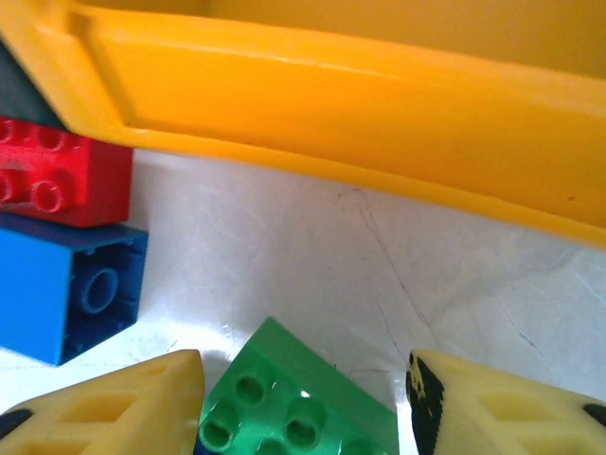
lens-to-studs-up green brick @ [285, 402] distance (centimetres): 9
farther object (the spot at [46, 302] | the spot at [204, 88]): spot at [46, 302]
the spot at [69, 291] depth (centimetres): 9
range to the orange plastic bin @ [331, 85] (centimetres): 6
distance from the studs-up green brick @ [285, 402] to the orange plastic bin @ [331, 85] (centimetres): 8
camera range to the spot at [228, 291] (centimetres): 11
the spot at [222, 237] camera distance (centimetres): 11
